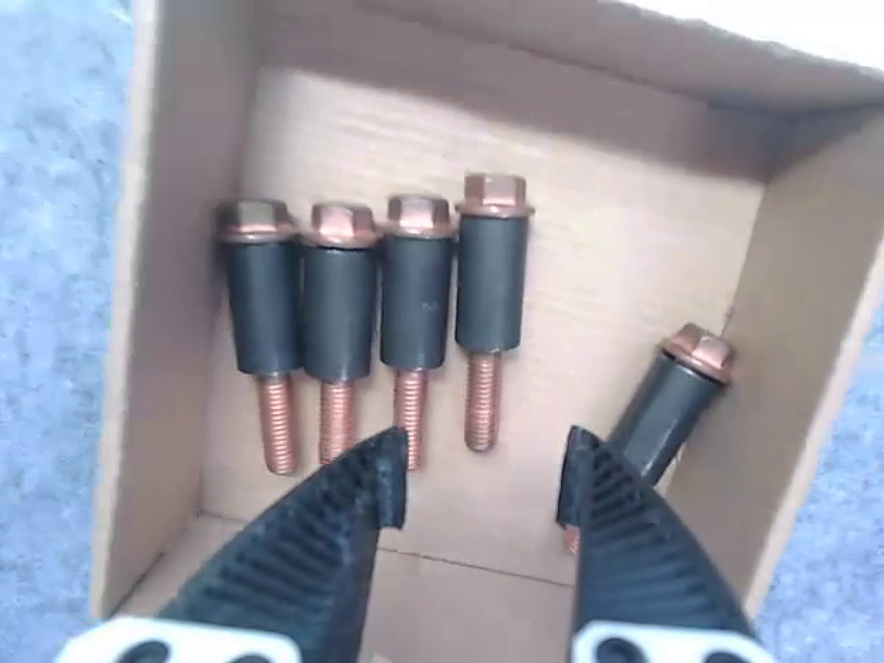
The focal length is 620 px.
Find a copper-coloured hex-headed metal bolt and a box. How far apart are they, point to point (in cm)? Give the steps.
Copper-coloured hex-headed metal bolt: at (495, 210), depth ≈ 15.3 cm
Box: at (700, 162), depth ≈ 17.1 cm
Offset across the image ≈ 5.9 cm
Depth offset = 17.1 − 15.3 = 1.8 cm
Straight-line distance = √(offset across the image² + depth offset²) = √(5.9² + 1.8²) = 6.2 cm
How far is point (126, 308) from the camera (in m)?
0.124
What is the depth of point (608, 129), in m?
0.168
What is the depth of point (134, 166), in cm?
11.7
